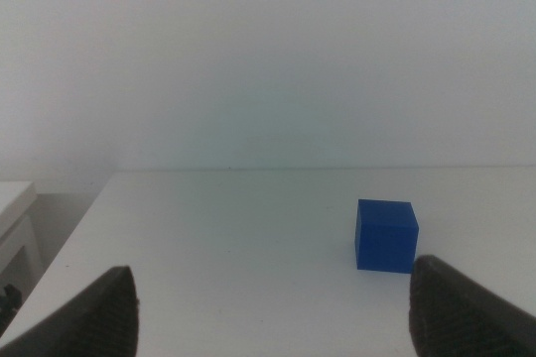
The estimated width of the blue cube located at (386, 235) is 54 millimeters.
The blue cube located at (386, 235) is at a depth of 409 millimeters.
